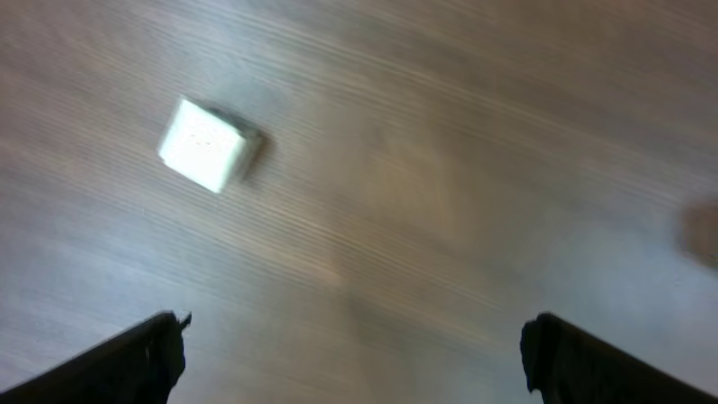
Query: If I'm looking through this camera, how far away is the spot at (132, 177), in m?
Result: 0.202 m
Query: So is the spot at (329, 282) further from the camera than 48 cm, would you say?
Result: no
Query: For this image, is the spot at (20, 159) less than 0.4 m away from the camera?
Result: yes
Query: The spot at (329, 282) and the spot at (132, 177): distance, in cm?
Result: 12.5 cm
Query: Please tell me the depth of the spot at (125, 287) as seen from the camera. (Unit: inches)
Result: 8.5 in
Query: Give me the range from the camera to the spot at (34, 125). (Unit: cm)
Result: 19.6 cm
